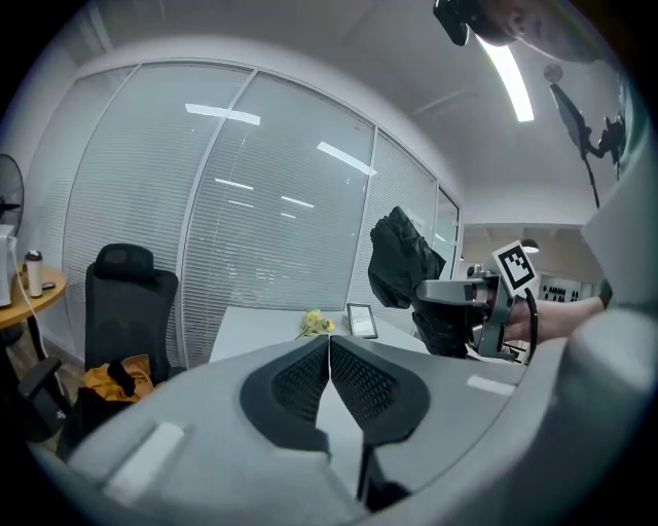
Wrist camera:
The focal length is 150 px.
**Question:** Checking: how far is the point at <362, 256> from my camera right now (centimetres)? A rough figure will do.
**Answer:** 119

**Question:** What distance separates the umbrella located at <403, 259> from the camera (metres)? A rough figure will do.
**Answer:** 0.21

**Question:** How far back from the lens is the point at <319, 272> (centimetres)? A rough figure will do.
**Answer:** 104

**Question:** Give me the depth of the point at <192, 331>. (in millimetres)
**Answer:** 710

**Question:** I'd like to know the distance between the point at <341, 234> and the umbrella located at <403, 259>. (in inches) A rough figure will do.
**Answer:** 36

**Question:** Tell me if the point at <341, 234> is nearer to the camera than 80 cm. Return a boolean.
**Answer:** False

